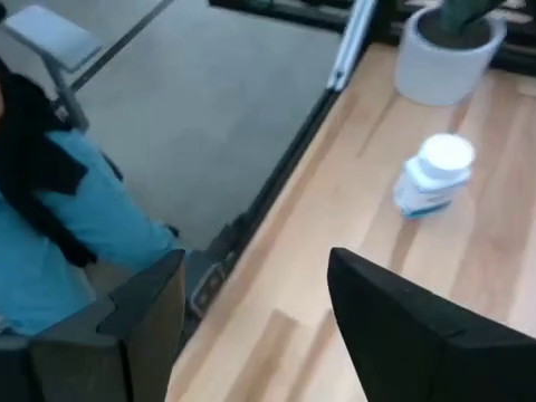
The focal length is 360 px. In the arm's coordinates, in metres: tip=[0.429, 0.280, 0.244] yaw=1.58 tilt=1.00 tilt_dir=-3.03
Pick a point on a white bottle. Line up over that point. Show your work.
White bottle: at (433, 172)
Going straight down, the gripper lands at: (282, 393)
Offset right in the picture ≈ 0.144 m
Offset up in the picture ≈ 0.153 m
Picture right, in the arm's axes = (cos(yaw), sin(yaw)) = (cos(1.58), sin(1.58)) = (-0.009, 1.000)
Picture up, in the arm's axes = (-sin(yaw), cos(yaw)) = (-1.000, -0.009)
Move = offset right × picture right + offset up × picture up = 0.144 × (-0.009, 1.000) + 0.153 × (-1.000, -0.009) = (-0.154, 0.143) m
Goal = tip + move = (0.429, 0.280) + (-0.154, 0.143) = (0.275, 0.423) m
Length of the move = √((-0.154)² + 0.143²) = 0.210 m
Lined up before the move (within 0.02 m)? 0.210 ≥ 0.02, so no
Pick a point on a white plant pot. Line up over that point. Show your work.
White plant pot: at (444, 50)
Going straight down, the gripper lands at: (282, 393)
Offset right in the picture ≈ 0.209 m
Offset up in the picture ≈ 0.319 m
Picture right, in the arm's axes = (cos(yaw), sin(yaw)) = (cos(1.58), sin(1.58)) = (-0.009, 1.000)
Picture up, in the arm's axes = (-sin(yaw), cos(yaw)) = (-1.000, -0.009)
Move = offset right × picture right + offset up × picture up = 0.209 × (-0.009, 1.000) + 0.319 × (-1.000, -0.009) = (-0.321, 0.206) m
Goal = tip + move = (0.429, 0.280) + (-0.321, 0.206) = (0.108, 0.486) m
Length of the move = √((-0.321)² + 0.206²) = 0.381 m
Lined up before the move (within 0.02 m)? 0.381 ≥ 0.02, so no
